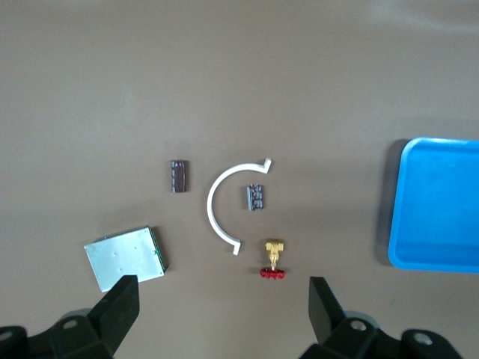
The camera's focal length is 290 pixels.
Q1. Please say whether the white curved clip lies to the right of the robot's hand.
A1. Yes.

Q2. Quick one: in the hand's frame, is the white curved clip up or down from the tool line, and how far in millimetres?
A2. 55 up

Q3. Does the TCP fall short of the white curved clip after 600 mm along its heading?
A3. No.

